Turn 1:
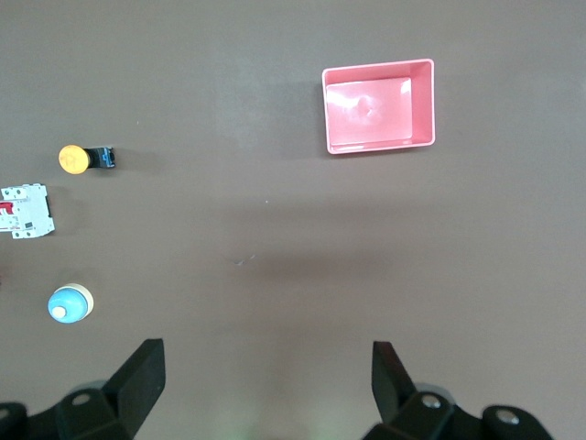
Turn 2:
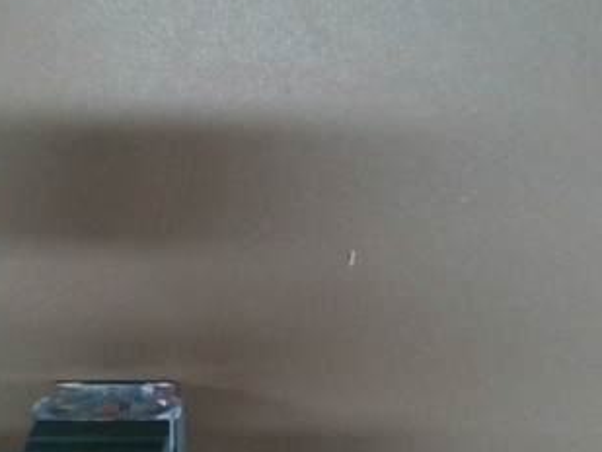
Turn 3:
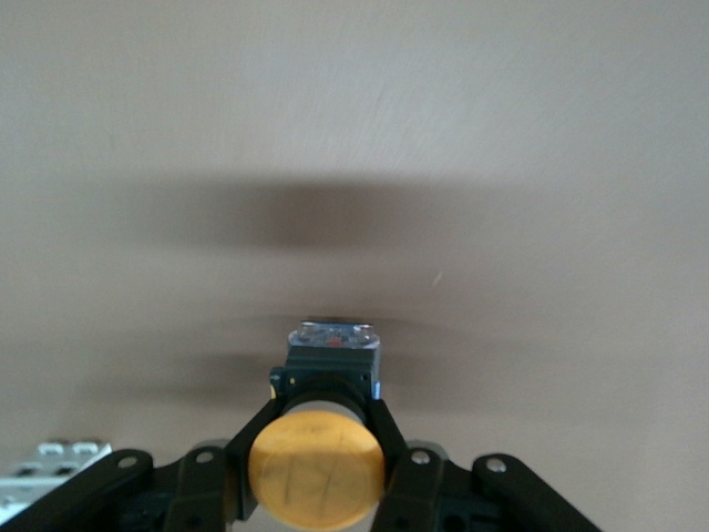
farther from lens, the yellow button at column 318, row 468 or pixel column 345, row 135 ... pixel column 345, row 135
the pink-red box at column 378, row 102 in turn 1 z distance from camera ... 20.9 in
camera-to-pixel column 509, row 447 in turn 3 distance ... 8.5 in
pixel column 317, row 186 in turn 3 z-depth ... 7.4 in
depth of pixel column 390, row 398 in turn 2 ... 8.1 in
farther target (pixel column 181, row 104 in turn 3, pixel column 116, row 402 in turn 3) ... pixel column 116, row 402 in turn 3
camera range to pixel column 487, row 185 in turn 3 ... 7.4 in
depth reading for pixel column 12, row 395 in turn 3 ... 8.2 in
